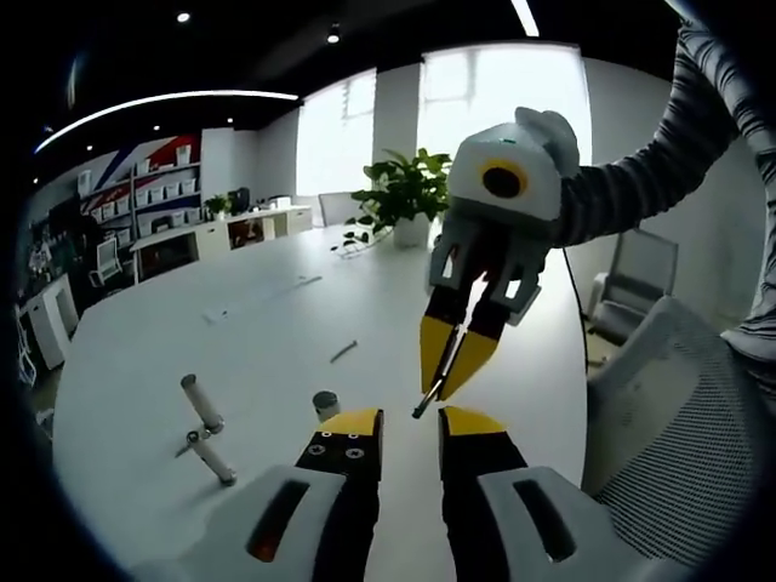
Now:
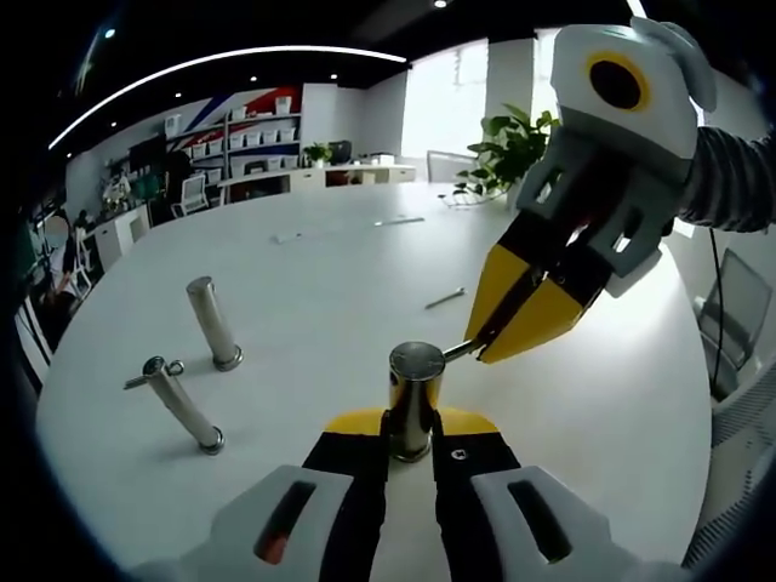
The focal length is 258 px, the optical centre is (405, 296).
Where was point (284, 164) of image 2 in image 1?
[187, 218]
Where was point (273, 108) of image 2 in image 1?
[174, 159]
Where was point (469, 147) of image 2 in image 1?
[354, 195]
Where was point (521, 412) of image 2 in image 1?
[407, 415]
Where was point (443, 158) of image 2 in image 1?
[334, 197]
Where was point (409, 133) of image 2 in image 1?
[302, 173]
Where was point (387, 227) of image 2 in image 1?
[294, 291]
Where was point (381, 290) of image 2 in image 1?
[300, 352]
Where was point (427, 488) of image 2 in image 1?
hidden
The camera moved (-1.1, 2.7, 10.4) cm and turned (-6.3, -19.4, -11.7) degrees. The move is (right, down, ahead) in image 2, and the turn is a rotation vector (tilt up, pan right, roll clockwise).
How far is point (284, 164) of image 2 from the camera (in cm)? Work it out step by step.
In image 1: (187, 218)
Lens distortion: too large to triangulate
Estimated depth ≈ 396.8 cm
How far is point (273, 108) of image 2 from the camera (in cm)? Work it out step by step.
In image 1: (174, 159)
Lens distortion: too large to triangulate
Estimated depth ≈ 353.4 cm
